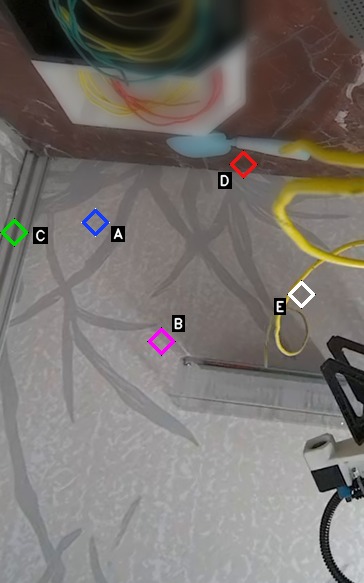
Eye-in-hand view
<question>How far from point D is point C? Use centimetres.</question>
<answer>About 39.2 centimetres</answer>
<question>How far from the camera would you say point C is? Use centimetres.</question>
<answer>About 92.9 centimetres</answer>
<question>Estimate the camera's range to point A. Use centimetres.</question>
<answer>About 94.0 centimetres</answer>
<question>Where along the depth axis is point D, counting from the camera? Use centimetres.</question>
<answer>About 81.5 centimetres</answer>
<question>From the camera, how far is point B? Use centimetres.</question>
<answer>About 89.3 centimetres</answer>
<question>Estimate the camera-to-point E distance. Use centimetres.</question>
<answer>About 87.2 centimetres</answer>
